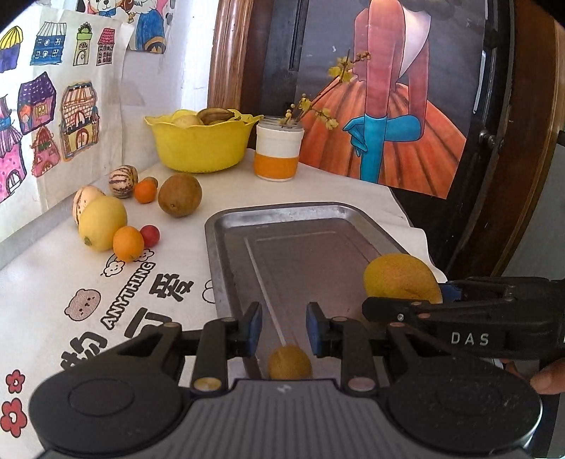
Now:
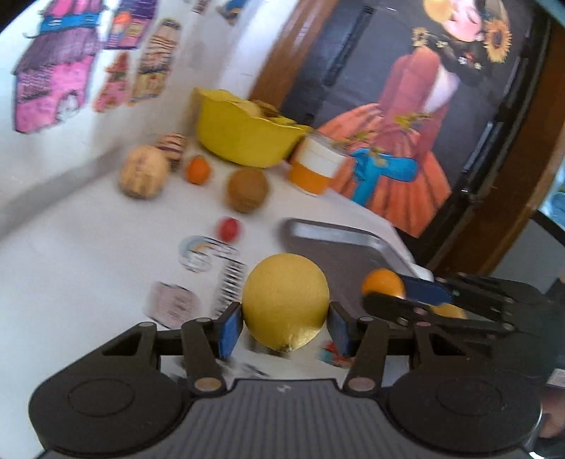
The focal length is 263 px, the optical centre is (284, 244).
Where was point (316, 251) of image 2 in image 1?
[250, 237]
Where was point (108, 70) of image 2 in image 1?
[32, 146]
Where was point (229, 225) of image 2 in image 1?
[145, 232]
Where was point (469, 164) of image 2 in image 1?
[476, 104]
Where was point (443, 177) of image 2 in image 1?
[452, 126]
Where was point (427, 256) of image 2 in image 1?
[464, 217]
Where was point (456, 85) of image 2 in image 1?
[428, 23]
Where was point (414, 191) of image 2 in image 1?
[425, 149]
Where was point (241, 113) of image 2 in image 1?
[175, 128]
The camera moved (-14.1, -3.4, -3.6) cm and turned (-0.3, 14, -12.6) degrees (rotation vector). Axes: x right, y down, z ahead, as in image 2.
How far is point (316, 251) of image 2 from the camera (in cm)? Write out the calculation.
Same point in image 1: (250, 237)
Lens distortion: small
Corrected for the turn = (250, 237) rotated by (0.3, -14, 12.6) degrees = (184, 220)
Disparity in x = 184 - 316 = -132 px
Pixels from centre = 184 - 284 = -100 px
Depth = (focal length * move right - pixels from centre * move ahead) / disparity = (263 * (-14.1) - (-100) * (-3.6)) / (-132) = (-3708.3 - 360) / (-132) = -4068.3 / (-132) = 30.8 cm
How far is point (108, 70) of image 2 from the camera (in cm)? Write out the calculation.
Same point in image 1: (32, 146)
Lens distortion: too large to triangulate
Depth ≈ 13.9 cm
